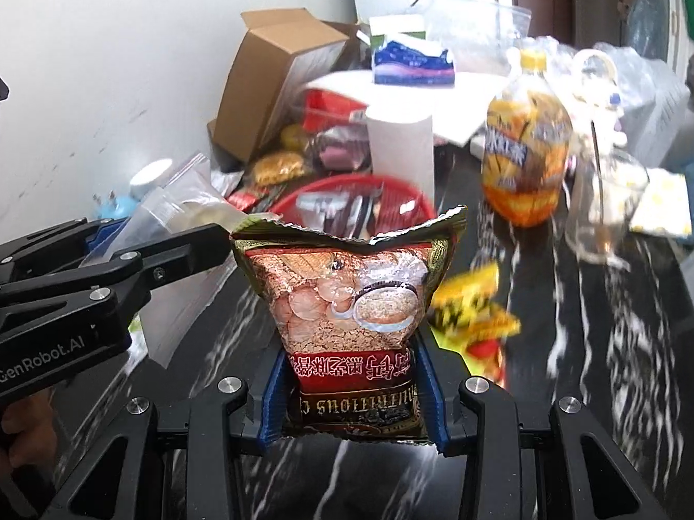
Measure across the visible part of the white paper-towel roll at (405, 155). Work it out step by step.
Real size ≈ 7.0 cm
Endpoints: (371, 155), (433, 155)
Apparent size = 433 - 371 = 62 px
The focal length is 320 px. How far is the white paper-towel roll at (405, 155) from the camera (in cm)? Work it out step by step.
Depth = focal length · real size / apparent size = 320 · 7.0 / 62 = 36.1 cm
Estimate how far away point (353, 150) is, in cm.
48.9
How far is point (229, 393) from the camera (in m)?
0.071
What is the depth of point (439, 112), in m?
0.431
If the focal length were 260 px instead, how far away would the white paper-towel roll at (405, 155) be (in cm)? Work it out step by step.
Depth = focal length · real size / apparent size = 260 · 7.0 / 62 = 29.4 cm
